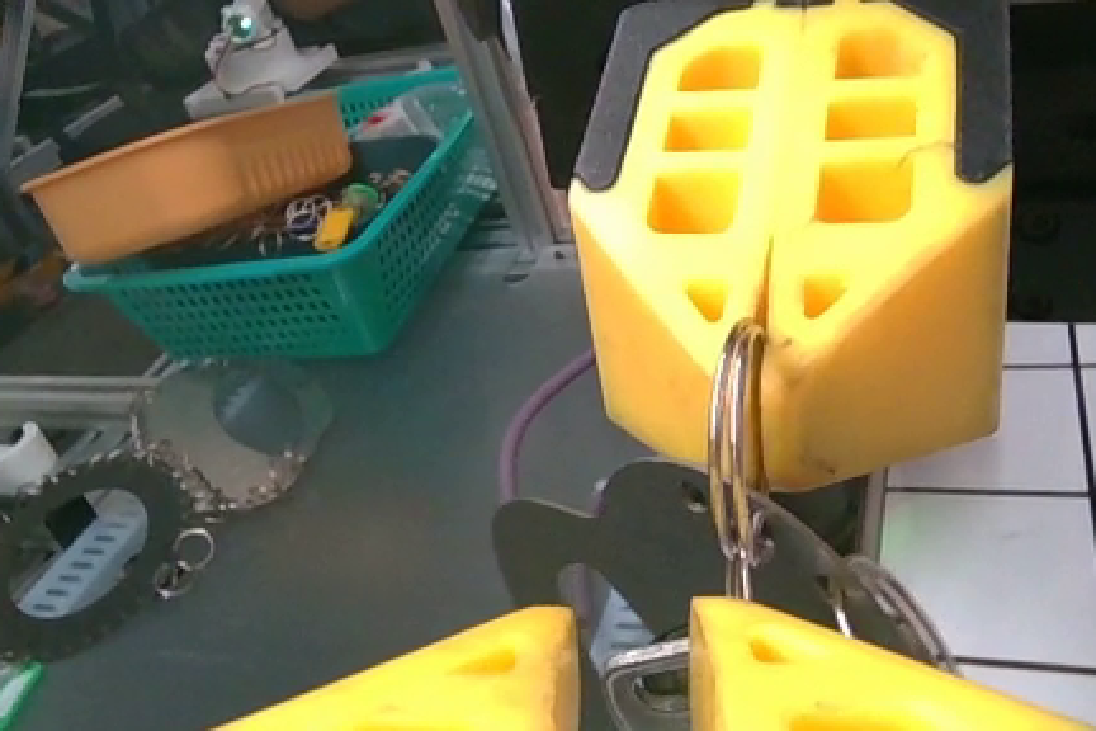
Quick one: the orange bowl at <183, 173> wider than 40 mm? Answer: Yes
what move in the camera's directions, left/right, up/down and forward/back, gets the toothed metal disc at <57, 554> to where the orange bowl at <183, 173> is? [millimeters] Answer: 71 mm to the right, 249 mm up, 28 mm forward
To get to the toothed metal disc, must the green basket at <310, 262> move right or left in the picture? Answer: Left
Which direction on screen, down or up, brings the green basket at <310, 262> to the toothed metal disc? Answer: Down
